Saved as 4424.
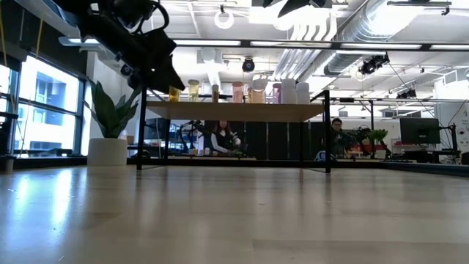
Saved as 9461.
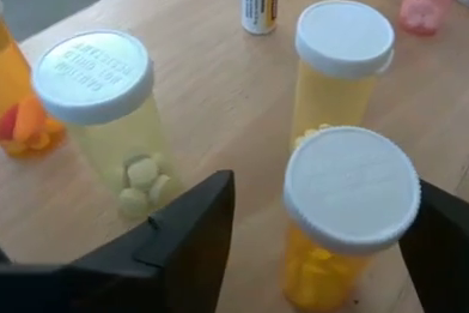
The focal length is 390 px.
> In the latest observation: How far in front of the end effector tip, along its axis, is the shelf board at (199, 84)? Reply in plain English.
About 0.074 m.
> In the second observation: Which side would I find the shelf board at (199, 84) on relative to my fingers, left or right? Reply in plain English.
Pretty sure it's left.
